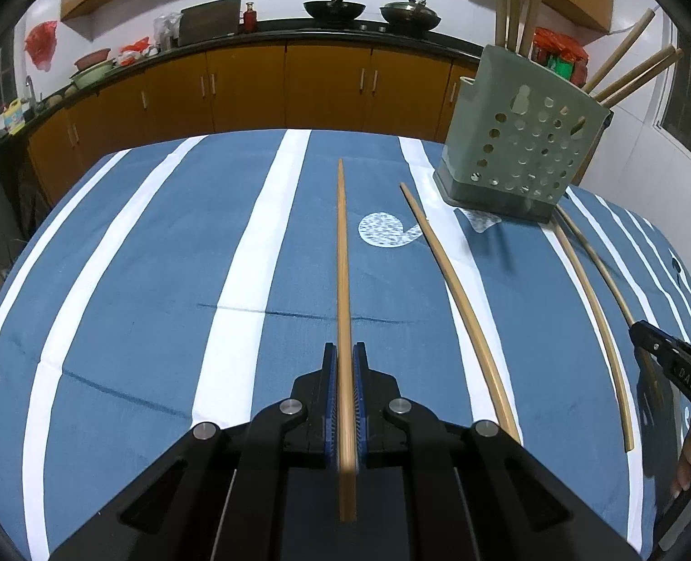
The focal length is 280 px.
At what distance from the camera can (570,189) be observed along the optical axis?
1.070 feet

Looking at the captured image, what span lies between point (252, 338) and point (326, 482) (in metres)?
0.08

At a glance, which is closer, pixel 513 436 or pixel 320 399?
pixel 320 399

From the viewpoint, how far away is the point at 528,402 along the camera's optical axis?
0.12m

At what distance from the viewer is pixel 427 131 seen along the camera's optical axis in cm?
126.3

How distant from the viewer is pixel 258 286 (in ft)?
0.51

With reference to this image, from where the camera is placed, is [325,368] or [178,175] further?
[178,175]

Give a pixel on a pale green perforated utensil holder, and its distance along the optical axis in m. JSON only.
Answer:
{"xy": [522, 137], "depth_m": 0.171}

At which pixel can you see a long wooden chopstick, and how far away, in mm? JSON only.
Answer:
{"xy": [342, 260], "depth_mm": 169}

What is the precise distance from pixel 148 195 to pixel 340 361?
0.23 metres

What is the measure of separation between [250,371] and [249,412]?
0.02 meters

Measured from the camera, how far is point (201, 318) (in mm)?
140

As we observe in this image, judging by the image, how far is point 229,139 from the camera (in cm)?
27.8

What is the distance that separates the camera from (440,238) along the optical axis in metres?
0.20

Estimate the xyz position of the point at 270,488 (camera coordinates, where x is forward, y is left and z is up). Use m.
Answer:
(0.047, 0.016, -0.045)

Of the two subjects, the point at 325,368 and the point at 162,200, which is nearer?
the point at 325,368

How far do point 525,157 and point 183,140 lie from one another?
383 millimetres

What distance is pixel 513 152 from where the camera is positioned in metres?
0.18

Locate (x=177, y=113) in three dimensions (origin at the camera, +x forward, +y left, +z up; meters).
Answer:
(1.088, 0.888, 0.889)
